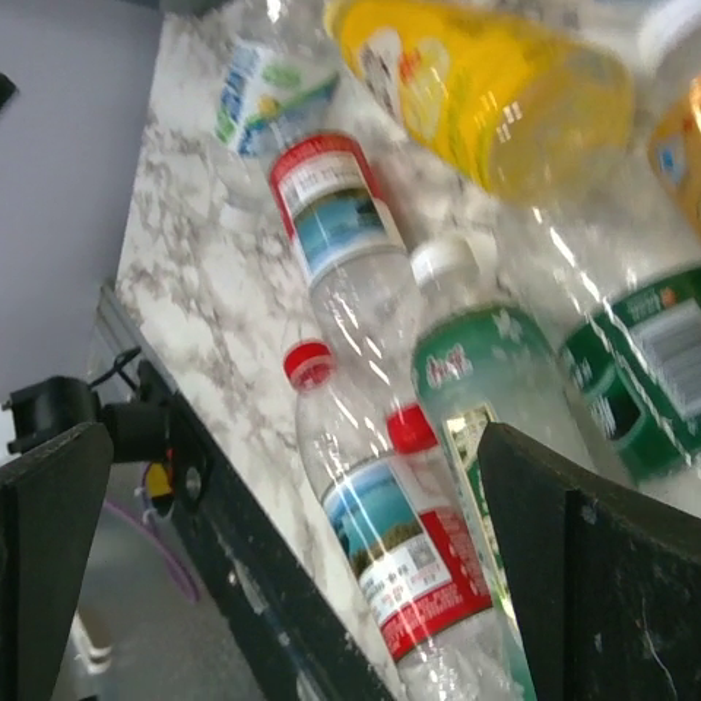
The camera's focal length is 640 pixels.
**If a tool sits on the left side of the yellow bottle at [507, 95] in the camera's view and pushes it sideways, will the yellow bottle at [507, 95] move away from the gripper?**
yes

**Moving the yellow bottle at [507, 95] away from the photo's centre by pushing: which side is the pusher on, right or left?**
left

